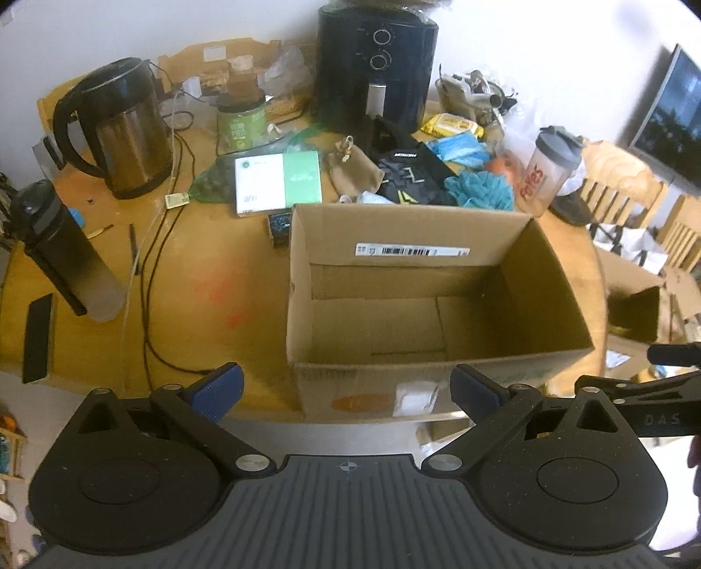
Give me the range from the camera to the box at (416, 245). Answer: 325 mm
Which one's nearer, the surface at (206, 437) or the kettle at (125, 136)? Answer: The surface at (206, 437)
Which object lies further away from the lens, the surface at (222, 77) or the surface at (134, 163)? Answer: The surface at (222, 77)
Guess how far the tan pouch at (353, 173) is from the lens. Answer: 509 mm
